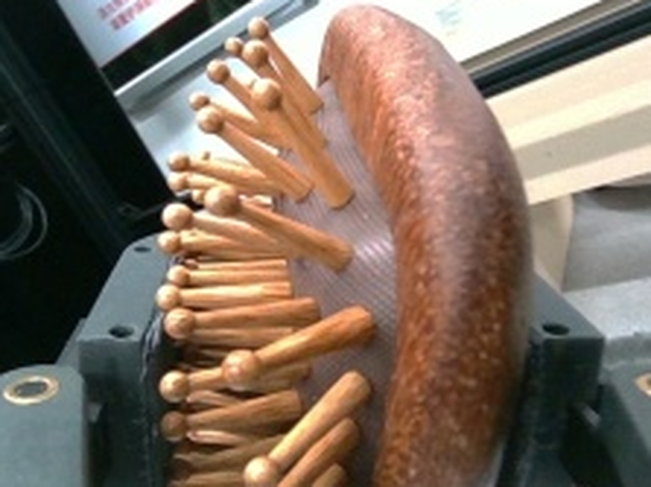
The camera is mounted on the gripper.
Which is farther out, the spot at pixel <570, 395> or the spot at pixel <62, 185>? Answer: spot at pixel <62, 185>
what is distance of the spot at pixel <500, 284> to the camera
Give it in metres. Just the number. Answer: 0.07
Guess how far the spot at pixel <363, 400> is from the lens. Give it in metres. Just the number. Answer: 0.08
The spot at pixel <629, 301> is how far from the camera, in metres? Just the number. Answer: 1.50
Depth estimate for the spot at pixel <62, 138>, please. Give it in metres. Just the number. Answer: 1.37
In this picture, how far from the camera is the spot at pixel <59, 234>, in metres? Just the number. Answer: 1.45
How far is the spot at pixel <62, 185> located from the spot at pixel <363, 400>, in metres? Just the number. Answer: 1.47
How far do you reckon the spot at pixel <629, 301> is from the spot at pixel <500, 284>, in metres? Just the number. Answer: 1.58
